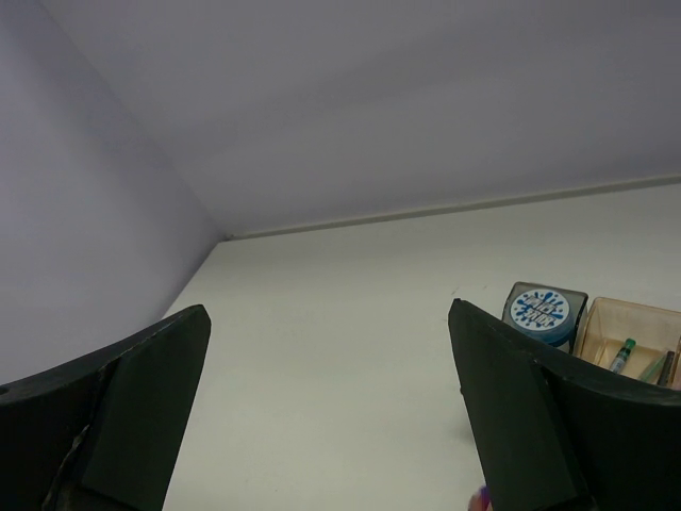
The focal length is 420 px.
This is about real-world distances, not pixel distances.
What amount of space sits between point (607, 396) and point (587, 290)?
1.720ft

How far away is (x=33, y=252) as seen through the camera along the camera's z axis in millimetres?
724

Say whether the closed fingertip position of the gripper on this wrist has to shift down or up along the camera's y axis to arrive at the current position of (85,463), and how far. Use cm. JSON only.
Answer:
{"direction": "down", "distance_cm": 2.0}

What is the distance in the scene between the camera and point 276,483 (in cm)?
51.7

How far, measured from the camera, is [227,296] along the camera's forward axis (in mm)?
880

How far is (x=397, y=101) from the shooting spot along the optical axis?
0.68 metres

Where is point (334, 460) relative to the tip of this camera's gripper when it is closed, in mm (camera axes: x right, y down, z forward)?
(-4, 225, 357)

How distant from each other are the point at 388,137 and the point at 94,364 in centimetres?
69.6

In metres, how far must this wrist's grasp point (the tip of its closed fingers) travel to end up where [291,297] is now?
0.64

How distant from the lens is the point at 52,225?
75.0 centimetres

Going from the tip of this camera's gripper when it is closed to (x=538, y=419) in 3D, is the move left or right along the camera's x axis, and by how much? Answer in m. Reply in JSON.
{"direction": "right", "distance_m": 0.044}

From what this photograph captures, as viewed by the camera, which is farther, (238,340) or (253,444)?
(238,340)

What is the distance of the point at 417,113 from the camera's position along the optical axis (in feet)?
2.23

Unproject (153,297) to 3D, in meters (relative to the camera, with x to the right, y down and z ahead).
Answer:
(-0.409, 0.084, 0.907)

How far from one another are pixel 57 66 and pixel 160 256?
400 mm

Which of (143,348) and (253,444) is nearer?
(143,348)

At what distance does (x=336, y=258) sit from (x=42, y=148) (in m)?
0.56

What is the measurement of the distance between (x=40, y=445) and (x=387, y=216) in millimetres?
795

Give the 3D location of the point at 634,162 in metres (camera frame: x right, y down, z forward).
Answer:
(0.432, -0.143, 0.615)

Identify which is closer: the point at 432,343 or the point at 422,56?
the point at 432,343

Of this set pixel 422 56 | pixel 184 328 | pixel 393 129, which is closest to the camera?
pixel 184 328

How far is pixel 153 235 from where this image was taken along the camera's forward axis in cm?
91.1

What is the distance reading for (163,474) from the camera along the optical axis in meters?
0.11

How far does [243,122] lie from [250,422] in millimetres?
541

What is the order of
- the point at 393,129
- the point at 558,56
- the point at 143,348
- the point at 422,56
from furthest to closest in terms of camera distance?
the point at 393,129, the point at 422,56, the point at 558,56, the point at 143,348

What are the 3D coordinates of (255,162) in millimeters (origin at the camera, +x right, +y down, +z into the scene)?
(-181, -201, 878)

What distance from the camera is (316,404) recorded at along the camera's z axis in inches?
22.78
